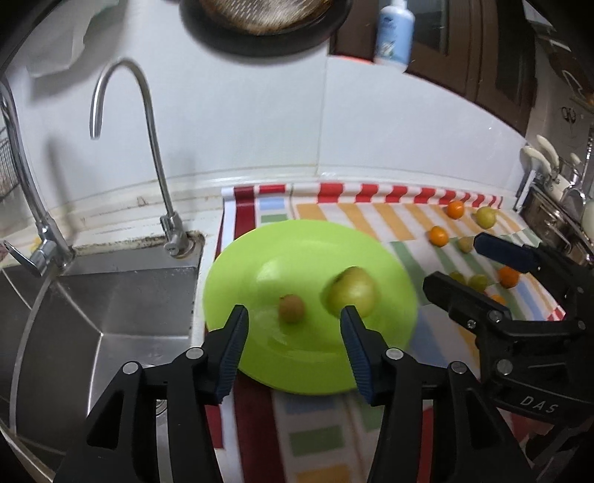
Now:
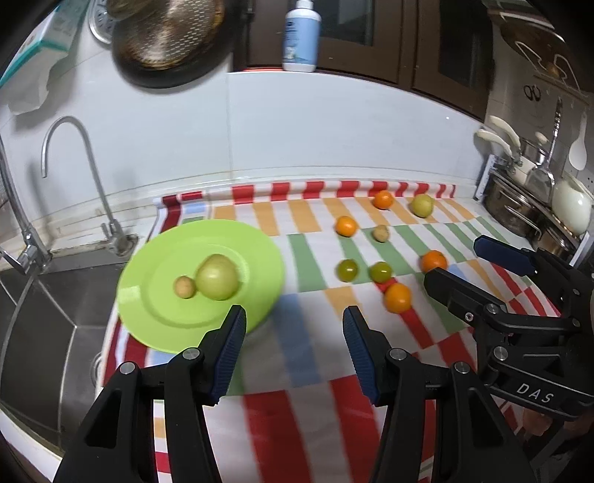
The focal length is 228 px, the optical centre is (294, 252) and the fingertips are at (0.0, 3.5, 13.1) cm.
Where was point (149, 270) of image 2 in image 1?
[242, 281]
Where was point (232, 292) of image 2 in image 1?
[369, 311]
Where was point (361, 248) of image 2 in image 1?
[453, 258]
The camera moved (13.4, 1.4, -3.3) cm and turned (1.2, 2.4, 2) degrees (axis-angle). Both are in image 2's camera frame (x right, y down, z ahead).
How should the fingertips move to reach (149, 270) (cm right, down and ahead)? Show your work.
In image 1: (242, 281)
Lens distortion: too large to triangulate
Depth ≈ 26.6 cm
Right of the camera ≈ -19.9 cm
Down from the camera ≈ 2.4 cm
From the fingertips = (right, down, depth) − fingertips = (-19.9, 2.4, 26.6) − (0.0, 3.5, 13.1) = (-19.9, -1.1, 13.5) cm
Between the fingers? no
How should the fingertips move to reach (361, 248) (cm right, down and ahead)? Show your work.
In image 1: (453, 258)
Lens distortion: too large to triangulate
Depth ≈ 33.9 cm
Right of the camera ≈ 10.2 cm
Down from the camera ≈ -0.7 cm
From the fingertips = (right, down, depth) − fingertips = (10.2, -0.7, 33.9) − (0.0, 3.5, 13.1) = (10.2, -4.2, 20.8) cm
Between the fingers? no
